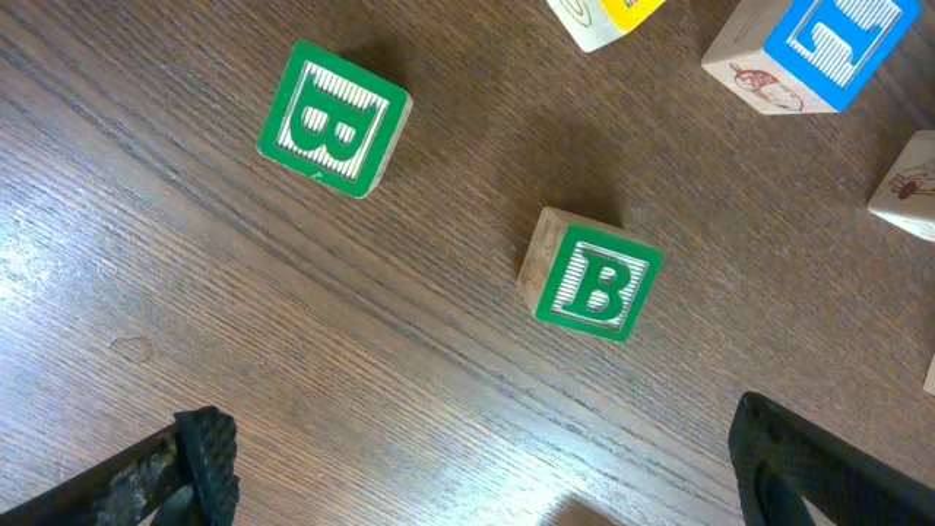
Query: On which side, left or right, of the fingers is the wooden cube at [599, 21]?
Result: Right
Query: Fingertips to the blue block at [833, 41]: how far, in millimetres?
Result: ~135 mm
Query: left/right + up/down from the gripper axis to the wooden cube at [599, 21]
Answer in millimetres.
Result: 36 mm right, then 75 mm up
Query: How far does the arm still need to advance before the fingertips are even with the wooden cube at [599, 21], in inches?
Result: ~2.8 in
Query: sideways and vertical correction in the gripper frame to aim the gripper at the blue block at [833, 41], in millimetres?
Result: 95 mm right, then 70 mm up
